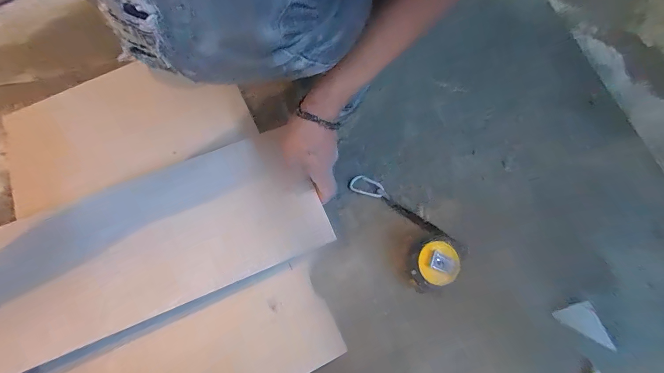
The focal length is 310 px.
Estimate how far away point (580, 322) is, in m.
0.395
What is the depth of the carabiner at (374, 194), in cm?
47.4
